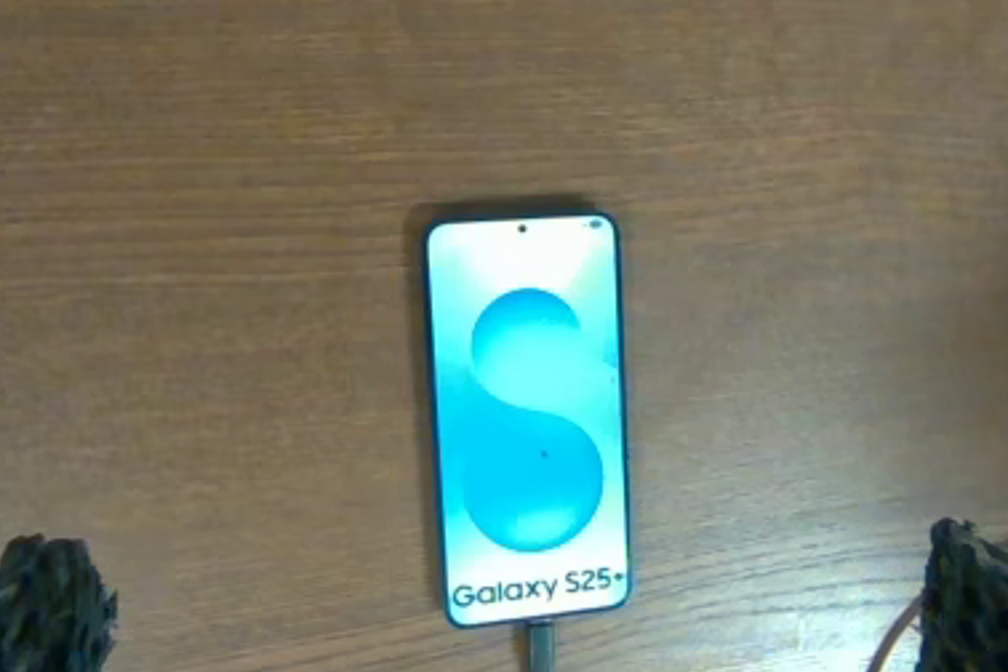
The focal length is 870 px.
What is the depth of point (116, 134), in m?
0.305
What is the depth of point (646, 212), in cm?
34.6
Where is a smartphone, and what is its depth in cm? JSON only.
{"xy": [521, 273], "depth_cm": 32.6}
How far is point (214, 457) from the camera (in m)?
0.319
